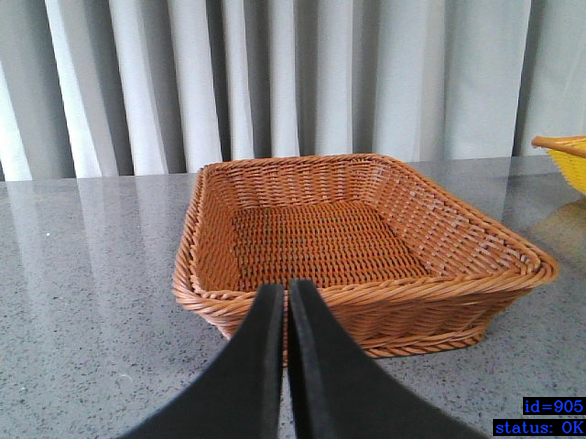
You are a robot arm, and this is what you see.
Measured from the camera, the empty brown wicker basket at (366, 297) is 24.9 cm away.
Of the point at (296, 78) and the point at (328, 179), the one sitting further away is the point at (296, 78).
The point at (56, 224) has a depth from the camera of 53.9 cm.
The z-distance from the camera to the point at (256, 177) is 55.0 cm.
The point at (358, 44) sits 72.7 cm from the camera.
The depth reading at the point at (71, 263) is 44.1 cm.
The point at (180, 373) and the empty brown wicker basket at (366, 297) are 13.3 cm apart.
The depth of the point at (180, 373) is 28.9 cm.
